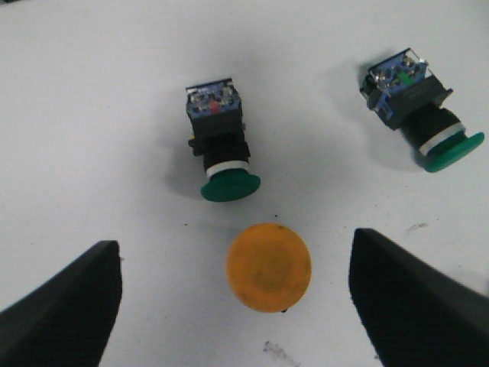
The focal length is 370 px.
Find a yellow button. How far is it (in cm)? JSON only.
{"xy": [269, 259], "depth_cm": 16.8}
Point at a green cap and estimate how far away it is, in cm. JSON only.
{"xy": [230, 185], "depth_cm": 23.1}
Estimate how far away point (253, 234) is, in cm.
17.4
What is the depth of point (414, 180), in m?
0.25
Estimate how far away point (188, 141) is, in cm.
24.1
